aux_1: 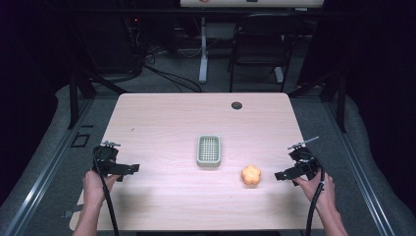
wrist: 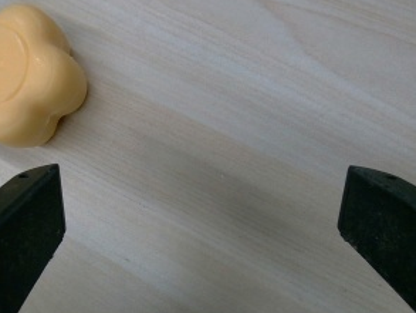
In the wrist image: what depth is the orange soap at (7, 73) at Roughly 12.2 cm
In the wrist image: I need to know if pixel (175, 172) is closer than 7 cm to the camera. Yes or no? No
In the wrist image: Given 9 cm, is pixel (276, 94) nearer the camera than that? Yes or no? No
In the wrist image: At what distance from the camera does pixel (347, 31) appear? Roughly 15.4 cm
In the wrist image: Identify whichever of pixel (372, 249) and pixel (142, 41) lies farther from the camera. Pixel (142, 41)
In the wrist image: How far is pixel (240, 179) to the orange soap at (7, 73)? Roughly 11.4 cm
